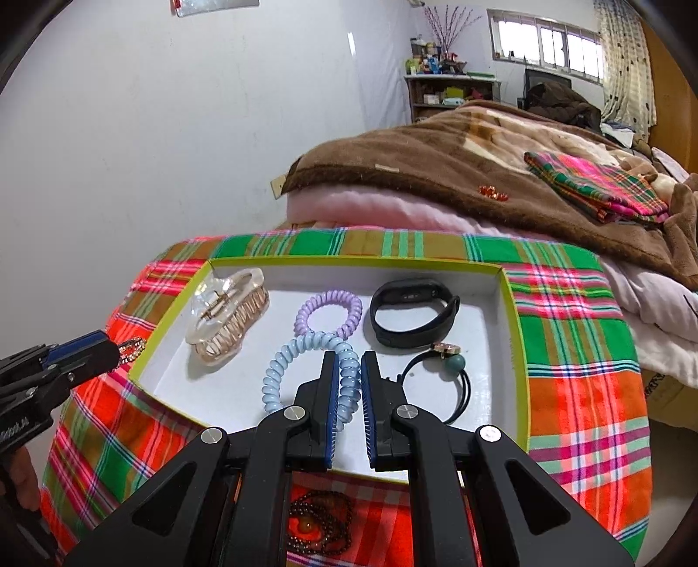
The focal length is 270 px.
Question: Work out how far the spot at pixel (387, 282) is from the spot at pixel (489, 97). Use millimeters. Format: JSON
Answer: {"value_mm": 2122}

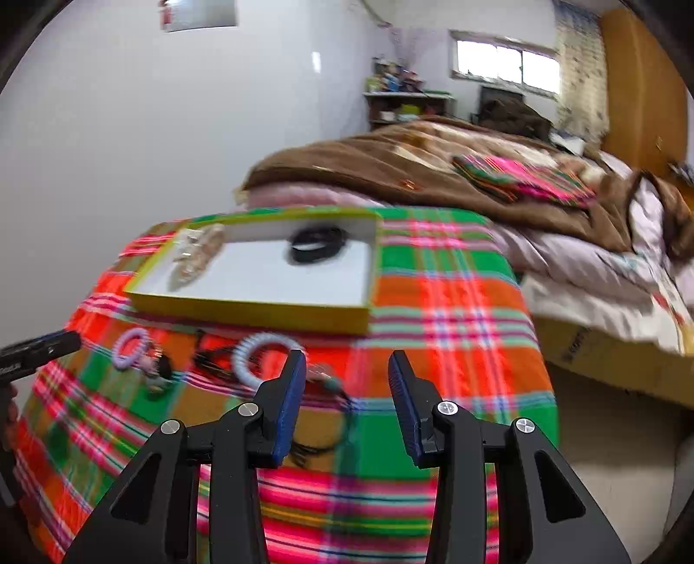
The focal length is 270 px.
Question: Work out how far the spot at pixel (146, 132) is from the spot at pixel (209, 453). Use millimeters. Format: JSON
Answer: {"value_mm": 1135}

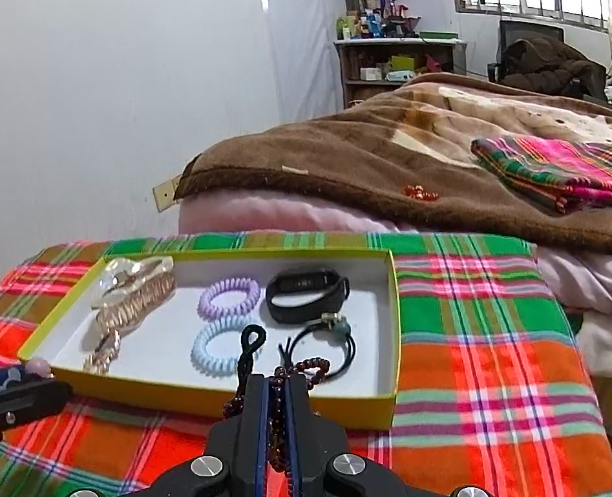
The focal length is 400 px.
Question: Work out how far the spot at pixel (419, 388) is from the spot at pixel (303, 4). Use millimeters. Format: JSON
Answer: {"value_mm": 2109}

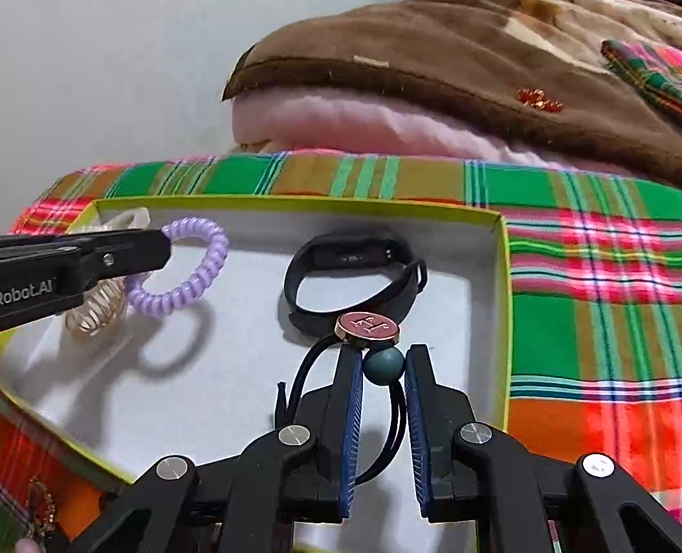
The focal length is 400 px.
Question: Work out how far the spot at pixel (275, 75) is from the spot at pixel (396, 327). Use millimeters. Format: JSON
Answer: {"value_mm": 388}

